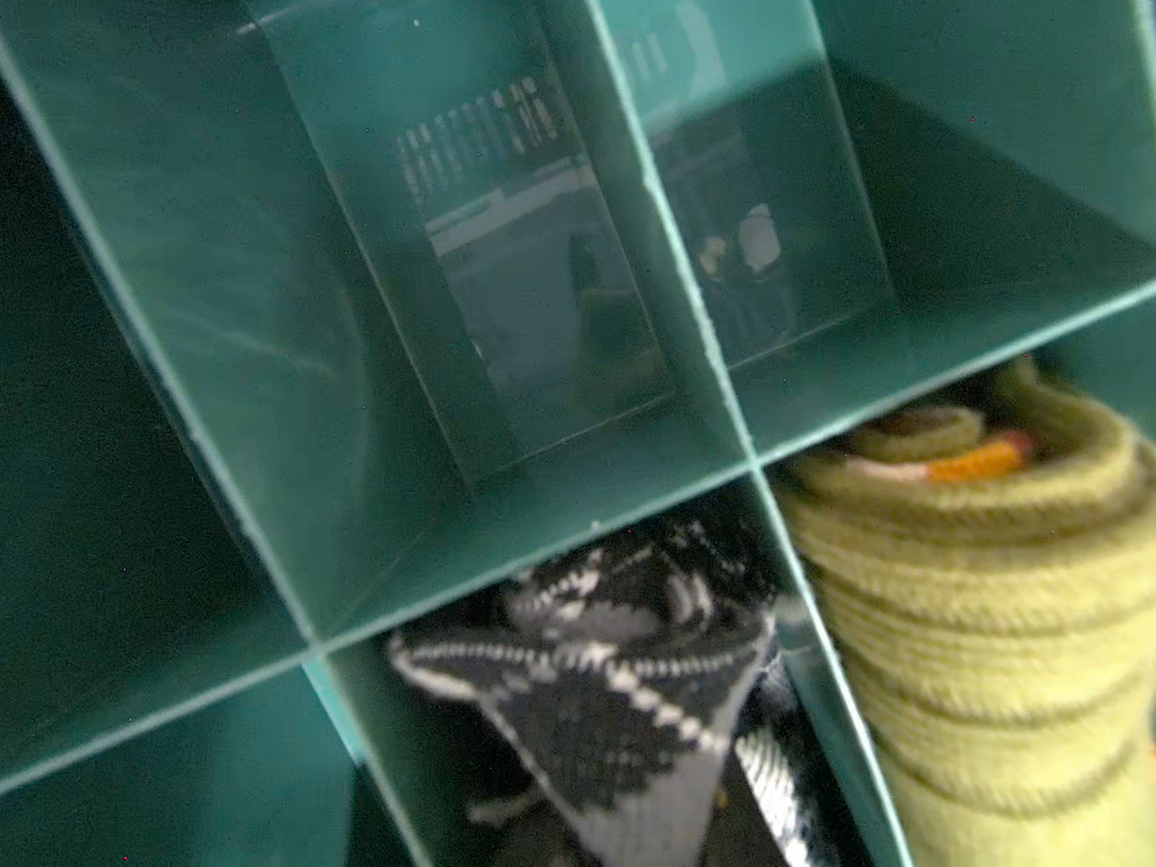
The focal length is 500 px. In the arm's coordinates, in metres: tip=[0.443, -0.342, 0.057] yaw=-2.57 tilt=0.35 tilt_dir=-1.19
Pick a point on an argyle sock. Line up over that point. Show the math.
Argyle sock: pixel (603, 672)
Spot straight below the gripper: (619, 598)
Gap right in the picture ≈ -0.005 m
Gap up in the picture ≈ 0.026 m (as if seen from straight overhead; perspective puts the point's pixel below the landing spot)
Picture right, in the arm's axes = (cos(yaw), sin(yaw)) = (cos(-2.57), sin(-2.57)) = (-0.841, -0.541)
Picture up, in the arm's axes = (-sin(yaw), cos(yaw)) = (0.541, -0.841)
Move = gap right × picture right + gap up × picture up = -0.005 × (-0.841, -0.541) + 0.026 × (0.541, -0.841) = (0.018, -0.019) m
New position = tip + move = (0.443, -0.342) + (0.018, -0.019) = (0.461, -0.361) m
Length of the move = √(0.018² + (-0.019)²) = 0.026 m
Lined up before moving (within 0.02 m)? 0.026 ≥ 0.02, so no
